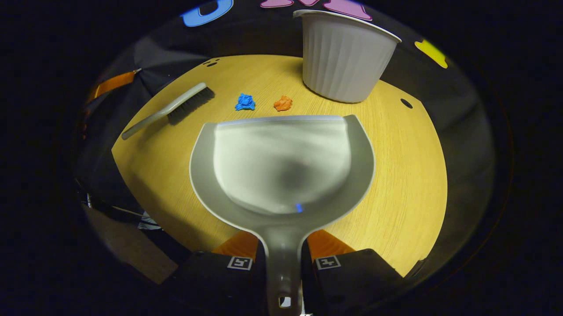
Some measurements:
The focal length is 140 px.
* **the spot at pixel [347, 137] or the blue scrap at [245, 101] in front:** spot at pixel [347, 137]
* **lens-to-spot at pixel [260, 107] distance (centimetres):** 28.4
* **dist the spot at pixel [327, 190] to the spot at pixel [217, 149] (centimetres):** 15.8
